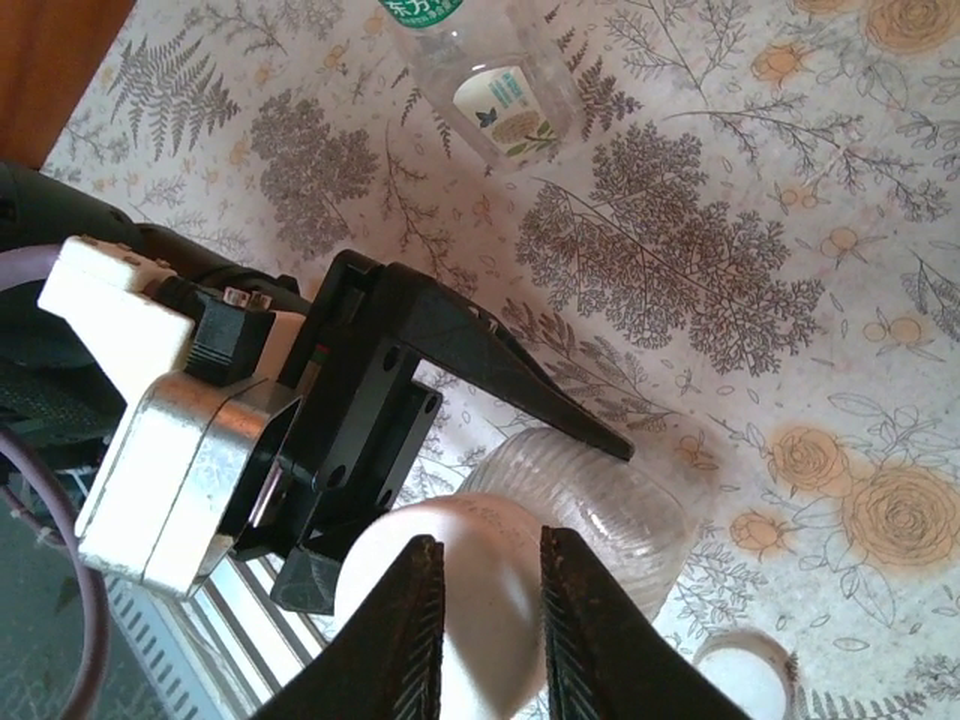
Which way, up or down in the image, would the white bottle at 485,60 have to slide to end up at the white cap at 495,663? Down.
Measured from the camera, is the white bottle at 485,60 farther or closer than the white cap at 495,663? Farther.
